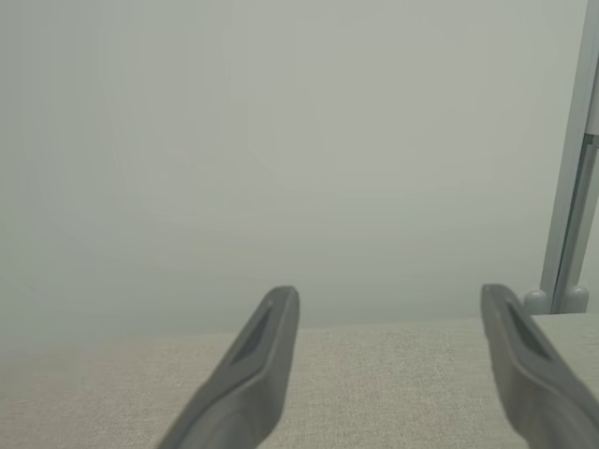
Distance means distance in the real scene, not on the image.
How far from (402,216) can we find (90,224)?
0.412 meters

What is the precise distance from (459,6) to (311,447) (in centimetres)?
52.6

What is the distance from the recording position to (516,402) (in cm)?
7.3

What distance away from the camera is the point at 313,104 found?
1.977ft

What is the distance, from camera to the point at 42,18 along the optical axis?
581mm

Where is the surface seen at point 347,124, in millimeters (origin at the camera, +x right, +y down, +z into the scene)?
(64, -128, 609)

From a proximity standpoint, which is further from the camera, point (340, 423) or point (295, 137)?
point (295, 137)

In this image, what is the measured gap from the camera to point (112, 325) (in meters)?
0.711

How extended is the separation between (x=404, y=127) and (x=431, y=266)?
0.208 meters

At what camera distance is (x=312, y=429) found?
287 millimetres

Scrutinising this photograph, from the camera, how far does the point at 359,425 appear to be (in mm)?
285

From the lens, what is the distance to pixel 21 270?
686mm

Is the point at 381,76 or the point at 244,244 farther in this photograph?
the point at 244,244

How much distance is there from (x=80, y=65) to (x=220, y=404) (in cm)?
60.6

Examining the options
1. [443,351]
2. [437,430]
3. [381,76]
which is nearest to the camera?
[437,430]

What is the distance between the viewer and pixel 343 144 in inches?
24.31

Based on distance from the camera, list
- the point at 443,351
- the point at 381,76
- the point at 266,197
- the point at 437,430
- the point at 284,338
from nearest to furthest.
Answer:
the point at 284,338
the point at 437,430
the point at 443,351
the point at 381,76
the point at 266,197

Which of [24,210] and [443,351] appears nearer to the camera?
[443,351]

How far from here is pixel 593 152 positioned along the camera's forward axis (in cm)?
60.8

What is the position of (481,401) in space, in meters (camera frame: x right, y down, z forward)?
(0.123, 0.122, 0.290)

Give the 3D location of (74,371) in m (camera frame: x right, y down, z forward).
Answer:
(-0.176, 0.118, 0.397)

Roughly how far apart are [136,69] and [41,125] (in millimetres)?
133

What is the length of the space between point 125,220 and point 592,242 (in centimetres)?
68.0
